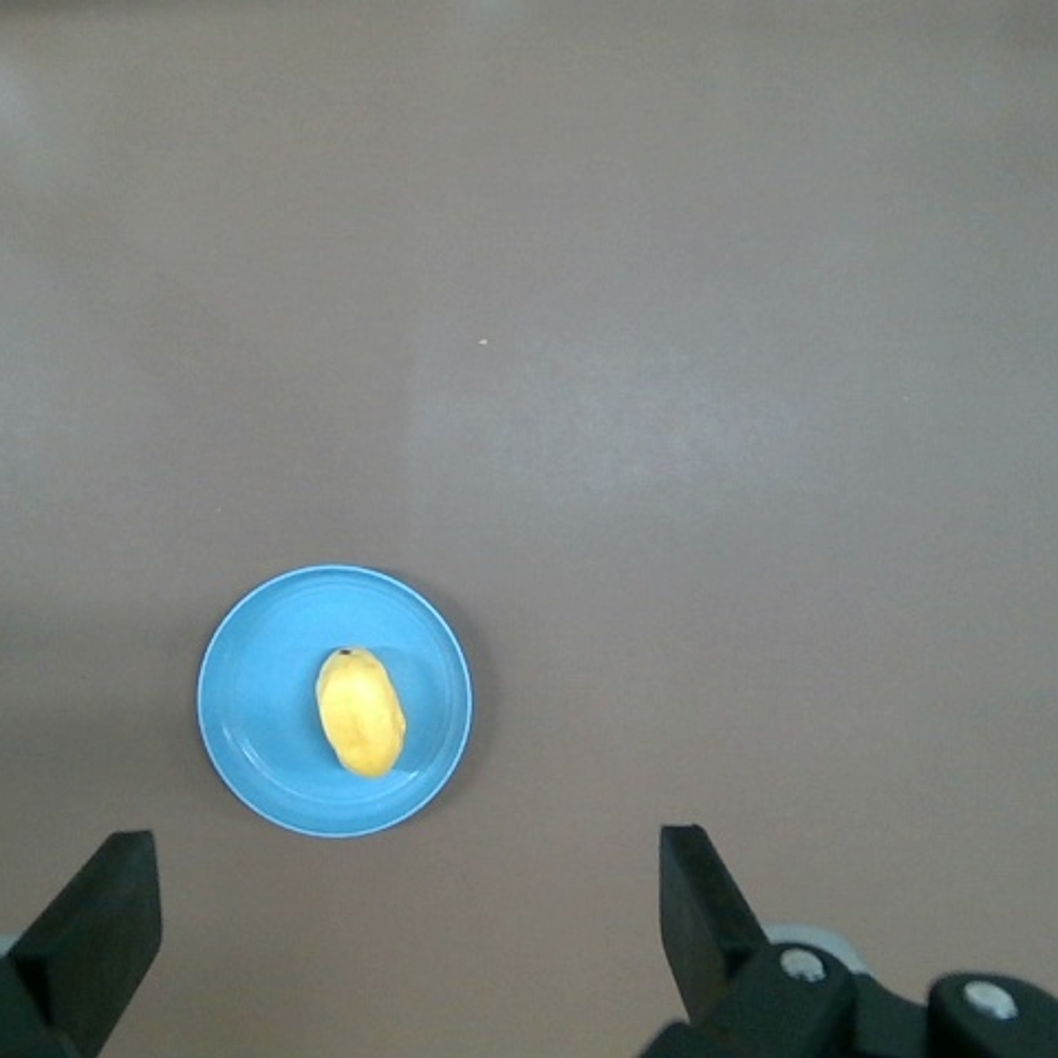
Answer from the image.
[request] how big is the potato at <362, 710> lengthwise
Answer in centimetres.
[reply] Approximately 9.0 cm
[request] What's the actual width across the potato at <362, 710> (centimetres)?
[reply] Approximately 5.4 cm
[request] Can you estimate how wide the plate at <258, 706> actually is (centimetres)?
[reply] Approximately 19.6 cm
